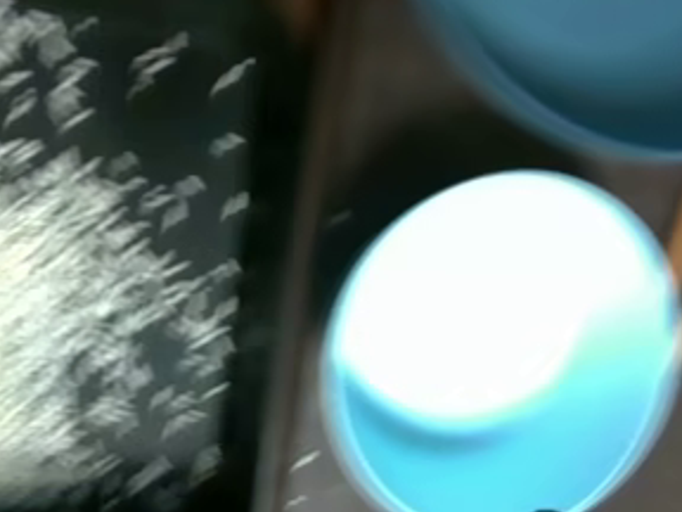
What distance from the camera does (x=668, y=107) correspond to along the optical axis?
283 mm

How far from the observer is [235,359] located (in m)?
0.271

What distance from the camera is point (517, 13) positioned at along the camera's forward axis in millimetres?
287

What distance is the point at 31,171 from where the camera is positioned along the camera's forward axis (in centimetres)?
24.5

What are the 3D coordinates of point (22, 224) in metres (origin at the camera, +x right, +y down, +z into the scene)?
(-0.104, -0.010, 0.246)

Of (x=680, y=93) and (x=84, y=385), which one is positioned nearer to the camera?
(x=84, y=385)

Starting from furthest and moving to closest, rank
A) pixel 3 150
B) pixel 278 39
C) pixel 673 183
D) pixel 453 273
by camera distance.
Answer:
pixel 673 183 → pixel 453 273 → pixel 278 39 → pixel 3 150

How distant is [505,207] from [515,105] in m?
0.043

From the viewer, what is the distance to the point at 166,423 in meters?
0.267

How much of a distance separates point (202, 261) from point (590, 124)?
141 millimetres

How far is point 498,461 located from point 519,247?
0.080m

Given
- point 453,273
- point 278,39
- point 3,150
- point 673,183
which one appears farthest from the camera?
point 673,183

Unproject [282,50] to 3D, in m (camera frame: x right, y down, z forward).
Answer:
(-0.021, -0.070, 0.266)

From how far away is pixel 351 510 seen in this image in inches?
11.50

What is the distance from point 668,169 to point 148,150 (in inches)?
8.00

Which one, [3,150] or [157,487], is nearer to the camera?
[3,150]

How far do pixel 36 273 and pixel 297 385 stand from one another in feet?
0.325

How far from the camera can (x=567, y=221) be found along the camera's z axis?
0.881 feet

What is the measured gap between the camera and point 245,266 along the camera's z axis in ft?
0.882

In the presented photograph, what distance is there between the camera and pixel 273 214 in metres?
0.266

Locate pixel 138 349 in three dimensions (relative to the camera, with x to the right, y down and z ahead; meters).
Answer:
(-0.070, 0.032, 0.261)

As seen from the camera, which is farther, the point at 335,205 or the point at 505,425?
the point at 505,425

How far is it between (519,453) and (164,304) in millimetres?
142
